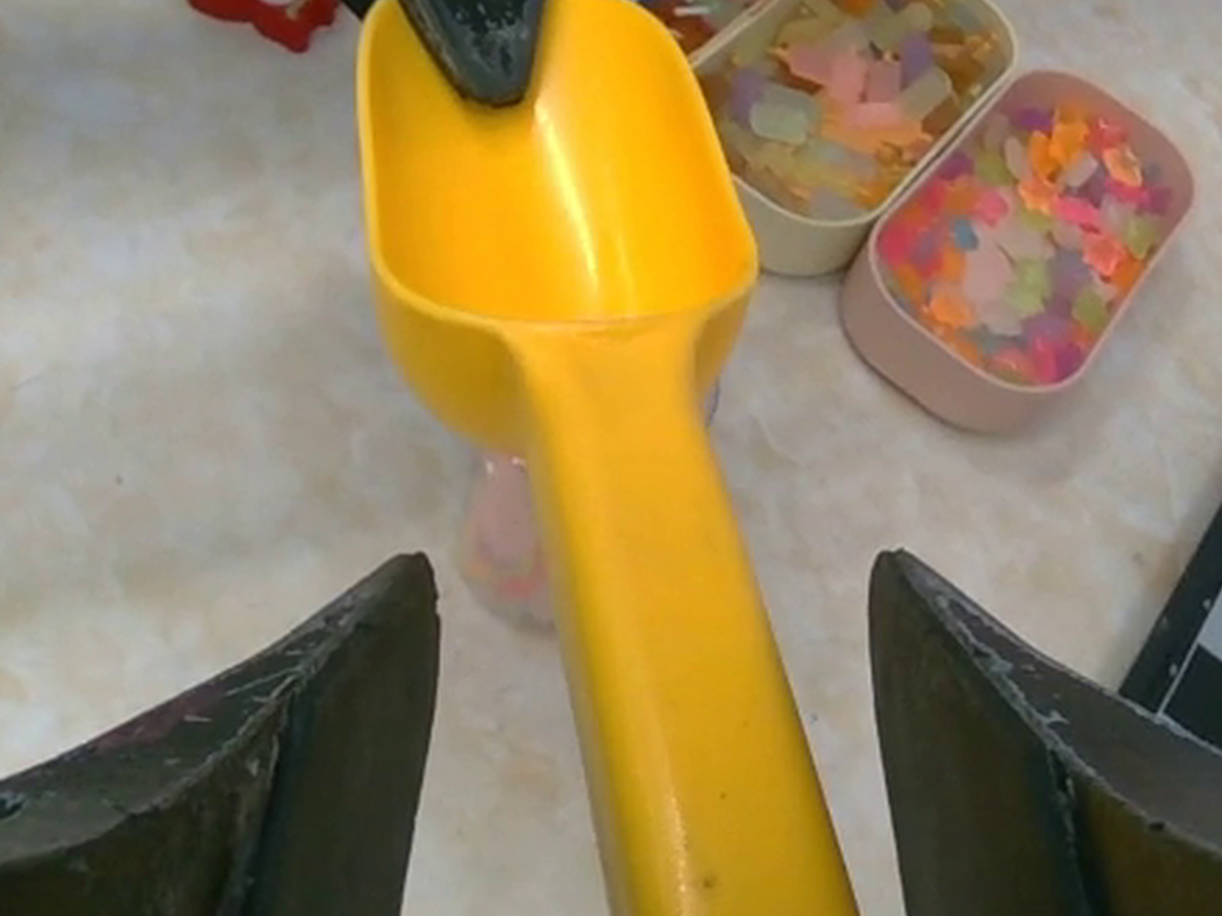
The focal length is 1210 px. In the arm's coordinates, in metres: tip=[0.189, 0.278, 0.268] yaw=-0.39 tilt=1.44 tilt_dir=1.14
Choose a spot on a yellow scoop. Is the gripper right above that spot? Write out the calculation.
Yellow scoop: at (560, 240)
Where the gripper would land: (656, 583)
Error right in the image ≈ -0.010 m
Error up in the image ≈ 0.080 m
Image right, in the arm's axes = (cos(yaw), sin(yaw)) = (cos(-0.39), sin(-0.39)) = (0.925, -0.380)
Image up, in the arm's axes = (-sin(yaw), cos(yaw)) = (0.380, 0.925)
Move = error right * image right + error up * image up = -0.010 * (0.925, -0.380) + 0.080 * (0.380, 0.925) = (0.021, 0.078) m
Goal = tip + move = (0.189, 0.278) + (0.021, 0.078) = (0.210, 0.356) m
Distance to move = sqrt(0.021^2 + 0.078^2) = 0.081 m
Lined up (within 0.02 m)? 0.081 >= 0.02, so no
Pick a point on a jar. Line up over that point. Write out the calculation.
Jar: at (502, 555)
Where the gripper would land: (656, 583)
Error right in the image ≈ 0.003 m
Error up in the image ≈ 0.111 m
Image right, in the arm's axes = (cos(yaw), sin(yaw)) = (cos(-0.39), sin(-0.39)) = (0.925, -0.380)
Image up, in the arm's axes = (-sin(yaw), cos(yaw)) = (0.380, 0.925)
Move = error right * image right + error up * image up = 0.003 * (0.925, -0.380) + 0.111 * (0.380, 0.925) = (0.045, 0.102) m
Goal = tip + move = (0.189, 0.278) + (0.045, 0.102) = (0.234, 0.380) m
Distance to move = sqrt(0.045^2 + 0.102^2) = 0.111 m
Lined up before the move (within 0.02 m)? 0.111 >= 0.02, so no
